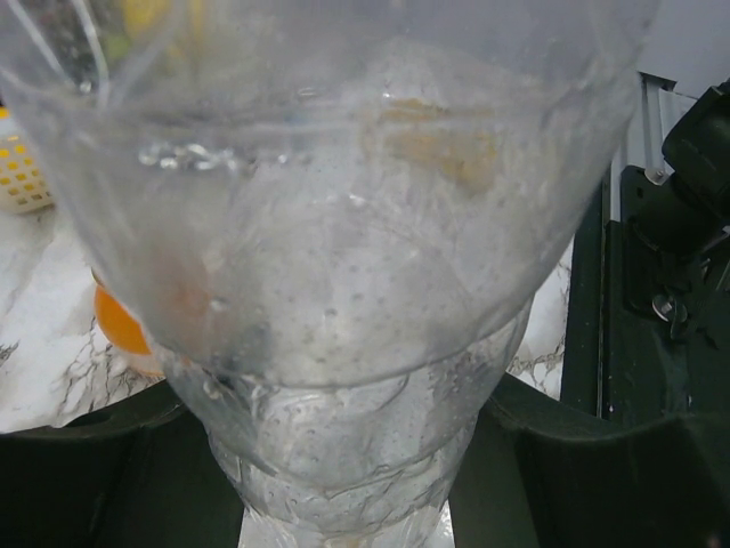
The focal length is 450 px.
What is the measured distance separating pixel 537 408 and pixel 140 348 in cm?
23.4

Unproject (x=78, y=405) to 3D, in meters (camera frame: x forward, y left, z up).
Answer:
(0.288, 0.189, -0.082)

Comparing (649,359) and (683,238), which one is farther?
(683,238)

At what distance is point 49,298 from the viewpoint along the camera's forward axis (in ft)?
1.08

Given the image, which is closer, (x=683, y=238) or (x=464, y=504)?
(x=464, y=504)

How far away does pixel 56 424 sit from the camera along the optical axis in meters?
0.28

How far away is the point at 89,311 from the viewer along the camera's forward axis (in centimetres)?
32.7

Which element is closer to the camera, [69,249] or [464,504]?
[464,504]

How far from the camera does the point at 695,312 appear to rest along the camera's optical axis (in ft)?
1.27

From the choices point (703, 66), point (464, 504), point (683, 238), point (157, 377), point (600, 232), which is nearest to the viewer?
point (464, 504)

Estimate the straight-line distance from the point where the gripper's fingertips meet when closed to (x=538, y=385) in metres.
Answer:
0.24

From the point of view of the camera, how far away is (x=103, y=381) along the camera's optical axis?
29.9cm

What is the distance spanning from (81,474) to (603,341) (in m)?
0.40

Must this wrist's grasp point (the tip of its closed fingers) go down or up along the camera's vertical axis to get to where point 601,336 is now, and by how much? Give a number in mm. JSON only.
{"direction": "down", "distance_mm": 29}

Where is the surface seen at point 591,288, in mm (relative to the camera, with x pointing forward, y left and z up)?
(402, -202, -8)

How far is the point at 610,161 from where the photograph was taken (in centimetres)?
51.3

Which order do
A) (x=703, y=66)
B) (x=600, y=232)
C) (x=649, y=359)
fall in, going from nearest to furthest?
(x=649, y=359)
(x=600, y=232)
(x=703, y=66)

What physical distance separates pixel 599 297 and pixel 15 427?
452 millimetres

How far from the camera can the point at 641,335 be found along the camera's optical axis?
0.37m

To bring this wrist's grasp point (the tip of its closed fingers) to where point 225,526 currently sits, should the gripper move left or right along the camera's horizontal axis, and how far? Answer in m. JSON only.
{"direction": "left", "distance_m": 0.027}

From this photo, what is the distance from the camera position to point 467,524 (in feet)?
0.31

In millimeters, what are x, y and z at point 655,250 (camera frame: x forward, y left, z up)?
(421, -273, 27)

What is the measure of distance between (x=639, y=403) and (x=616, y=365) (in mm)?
32

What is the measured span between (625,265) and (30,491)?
458 mm

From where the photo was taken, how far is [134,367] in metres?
0.28

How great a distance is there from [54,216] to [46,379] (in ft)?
0.49

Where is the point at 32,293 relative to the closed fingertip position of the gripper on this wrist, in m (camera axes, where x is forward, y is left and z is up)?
(0.180, 0.243, 0.008)
